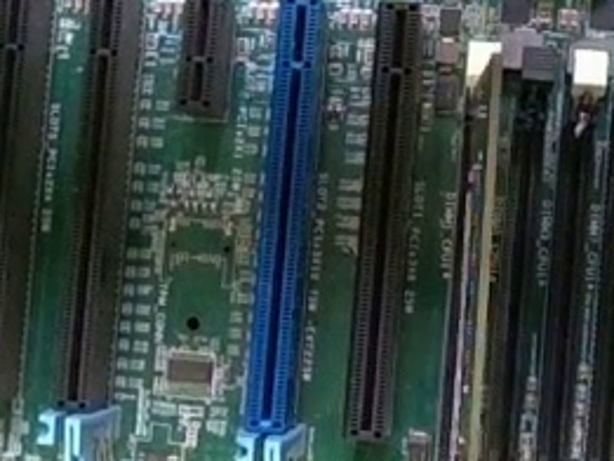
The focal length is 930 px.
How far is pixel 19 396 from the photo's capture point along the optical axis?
0.207m

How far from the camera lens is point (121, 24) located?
19.7 centimetres

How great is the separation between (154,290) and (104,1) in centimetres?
6.2

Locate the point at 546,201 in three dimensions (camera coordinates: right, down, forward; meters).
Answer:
(0.050, -0.006, 0.190)

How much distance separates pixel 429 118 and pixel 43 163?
8.5 centimetres

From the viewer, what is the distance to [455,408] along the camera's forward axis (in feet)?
0.622

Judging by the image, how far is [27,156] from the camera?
0.205m

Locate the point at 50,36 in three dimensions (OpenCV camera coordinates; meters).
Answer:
(-0.056, -0.043, 0.210)

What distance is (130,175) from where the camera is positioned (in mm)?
205

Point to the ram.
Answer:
(476, 266)

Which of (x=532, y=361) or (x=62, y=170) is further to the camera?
(x=62, y=170)

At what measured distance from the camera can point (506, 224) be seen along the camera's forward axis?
0.190 metres

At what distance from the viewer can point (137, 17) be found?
0.203 meters

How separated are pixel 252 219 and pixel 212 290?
17 millimetres

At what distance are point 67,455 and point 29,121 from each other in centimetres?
7.1

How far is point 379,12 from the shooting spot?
0.624 feet
